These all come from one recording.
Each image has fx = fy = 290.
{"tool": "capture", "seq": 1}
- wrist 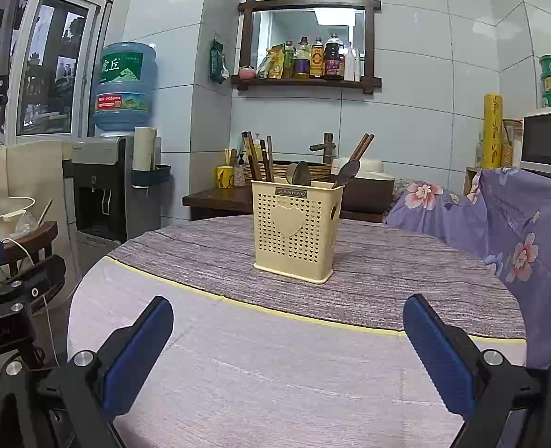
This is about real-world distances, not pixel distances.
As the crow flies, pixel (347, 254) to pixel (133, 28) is 147 cm.
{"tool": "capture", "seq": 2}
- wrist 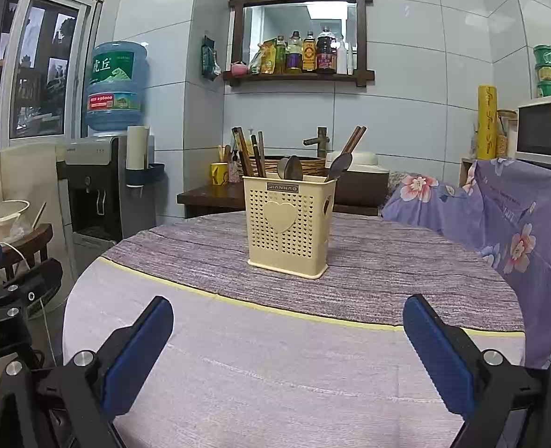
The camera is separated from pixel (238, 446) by 17 cm.
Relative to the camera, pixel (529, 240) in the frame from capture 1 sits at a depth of 60 cm.
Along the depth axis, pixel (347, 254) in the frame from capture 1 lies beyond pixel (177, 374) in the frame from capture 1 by 34 cm.
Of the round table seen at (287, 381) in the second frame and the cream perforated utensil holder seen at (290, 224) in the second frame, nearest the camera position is the round table.
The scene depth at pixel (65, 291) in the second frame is 104 cm.
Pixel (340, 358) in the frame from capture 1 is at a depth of 28 cm.
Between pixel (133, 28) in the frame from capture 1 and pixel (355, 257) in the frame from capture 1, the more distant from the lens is pixel (133, 28) in the frame from capture 1.
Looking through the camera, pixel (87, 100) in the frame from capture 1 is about 106 cm away.
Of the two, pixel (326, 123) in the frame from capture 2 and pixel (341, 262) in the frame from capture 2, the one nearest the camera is pixel (341, 262) in the frame from capture 2.
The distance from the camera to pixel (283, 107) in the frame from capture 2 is 140 cm.
